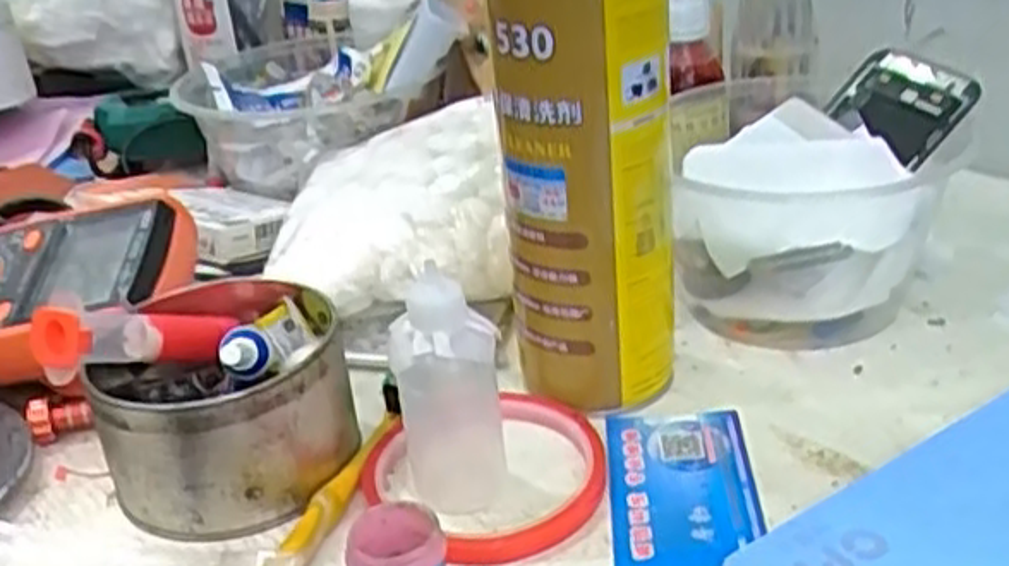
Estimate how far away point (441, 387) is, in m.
0.364
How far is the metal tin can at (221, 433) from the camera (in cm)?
41.0
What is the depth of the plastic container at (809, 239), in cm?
48.3
